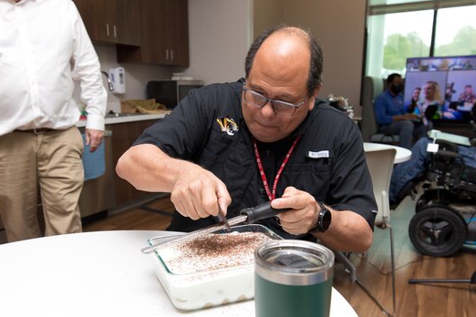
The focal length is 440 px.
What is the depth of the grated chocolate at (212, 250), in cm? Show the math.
Opposite edges: (156, 252), (270, 237)
Physical span ~ 22.2 cm
Span in pixels = sqrt((270 - 156)**2 + (252 - 237)**2) = 115 px
Depth = focal length * physical span / span in pixels = 440 * 22.2 / 115 = 84.9 cm
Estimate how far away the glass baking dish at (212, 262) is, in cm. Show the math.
Opposite edges: (144, 253), (279, 236)
Physical span ~ 23.3 cm
Span in pixels = sqrt((279 - 144)**2 + (253 - 236)**2) = 136 px
Depth = focal length * physical span / span in pixels = 440 * 23.3 / 136 = 75.4 cm
